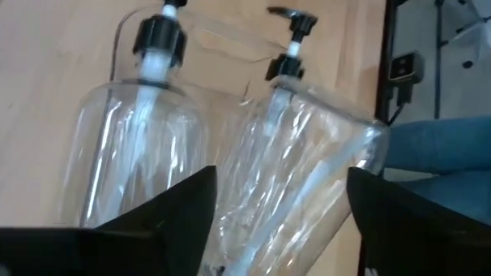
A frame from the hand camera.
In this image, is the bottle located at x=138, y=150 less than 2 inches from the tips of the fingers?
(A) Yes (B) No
B
